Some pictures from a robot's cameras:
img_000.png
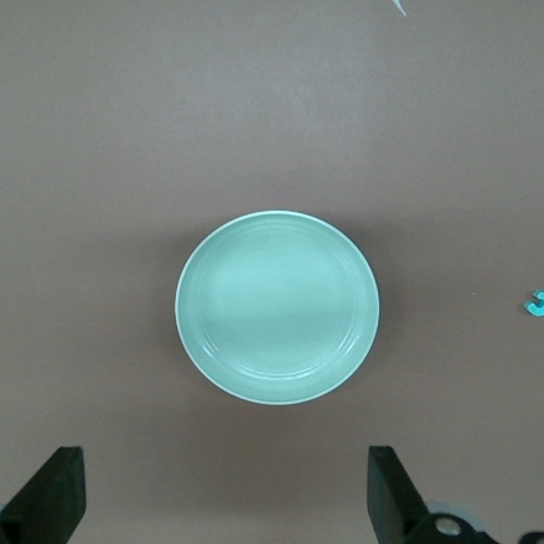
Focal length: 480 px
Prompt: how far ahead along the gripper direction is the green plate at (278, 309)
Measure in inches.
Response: 12.7 inches.

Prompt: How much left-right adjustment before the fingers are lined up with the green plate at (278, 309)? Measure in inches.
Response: 1.2 inches to the right.

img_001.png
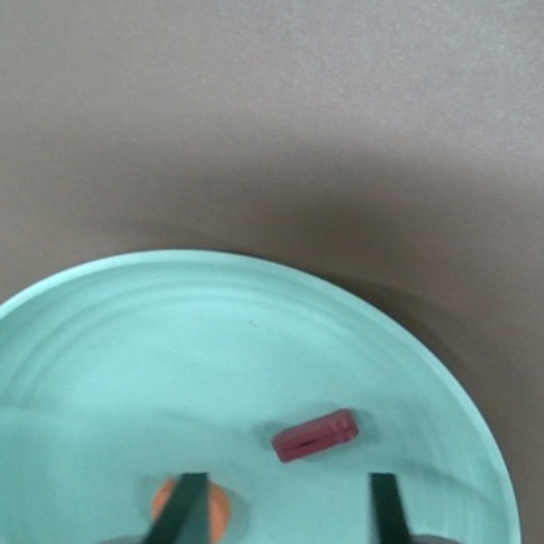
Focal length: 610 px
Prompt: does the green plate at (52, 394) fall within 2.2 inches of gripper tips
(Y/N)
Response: N.

